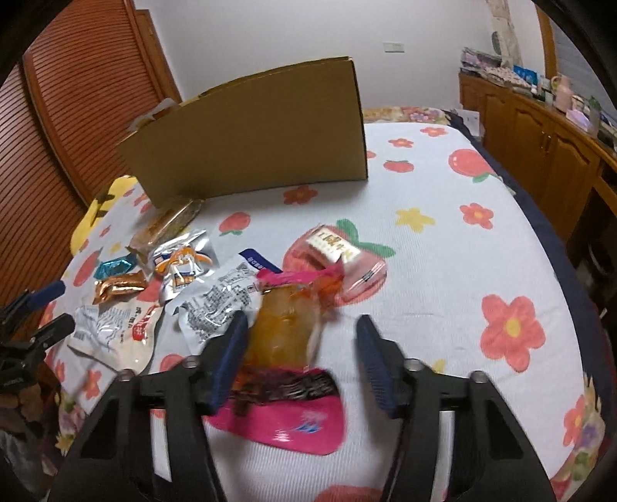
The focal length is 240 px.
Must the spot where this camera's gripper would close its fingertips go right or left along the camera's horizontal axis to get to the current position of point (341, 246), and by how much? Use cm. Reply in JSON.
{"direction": "right", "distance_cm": 2.5}

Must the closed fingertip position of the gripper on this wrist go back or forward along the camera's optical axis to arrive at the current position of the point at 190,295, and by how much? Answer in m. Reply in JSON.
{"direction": "forward", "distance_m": 0.023}

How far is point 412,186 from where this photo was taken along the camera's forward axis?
0.207 meters

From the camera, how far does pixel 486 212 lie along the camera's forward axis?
0.534 ft

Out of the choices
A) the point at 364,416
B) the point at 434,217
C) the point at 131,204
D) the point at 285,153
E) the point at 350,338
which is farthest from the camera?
the point at 131,204

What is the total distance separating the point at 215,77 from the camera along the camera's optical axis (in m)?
1.566

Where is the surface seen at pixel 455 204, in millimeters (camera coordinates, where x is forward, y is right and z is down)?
(179, 137, -47)

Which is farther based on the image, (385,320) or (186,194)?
(186,194)

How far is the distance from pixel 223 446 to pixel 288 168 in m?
0.239

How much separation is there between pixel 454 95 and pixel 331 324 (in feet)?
7.750

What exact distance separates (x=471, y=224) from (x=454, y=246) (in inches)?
1.30

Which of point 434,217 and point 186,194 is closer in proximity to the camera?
point 434,217

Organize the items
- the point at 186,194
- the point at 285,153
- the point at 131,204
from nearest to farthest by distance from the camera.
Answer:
the point at 285,153
the point at 186,194
the point at 131,204

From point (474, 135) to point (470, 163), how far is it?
178.7 centimetres

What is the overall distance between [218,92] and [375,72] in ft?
6.525

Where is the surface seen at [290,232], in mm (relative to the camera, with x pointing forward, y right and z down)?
(199, -11, -19)

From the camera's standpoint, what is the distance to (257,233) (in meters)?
0.209

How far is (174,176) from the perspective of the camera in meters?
0.255

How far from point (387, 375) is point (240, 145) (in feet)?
0.751

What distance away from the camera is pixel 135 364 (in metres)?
0.134

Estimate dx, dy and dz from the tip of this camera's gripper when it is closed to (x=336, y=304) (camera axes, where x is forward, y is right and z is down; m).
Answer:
(0.015, 0.020, -0.006)

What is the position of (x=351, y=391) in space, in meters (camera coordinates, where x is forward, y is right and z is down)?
(0.107, 0.025, 0.070)

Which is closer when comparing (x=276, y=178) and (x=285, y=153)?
(x=285, y=153)

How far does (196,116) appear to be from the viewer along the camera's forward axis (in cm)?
18.9

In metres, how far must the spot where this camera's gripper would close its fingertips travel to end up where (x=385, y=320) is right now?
0.047

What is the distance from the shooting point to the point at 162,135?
0.206 meters

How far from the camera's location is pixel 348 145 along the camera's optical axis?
200 mm
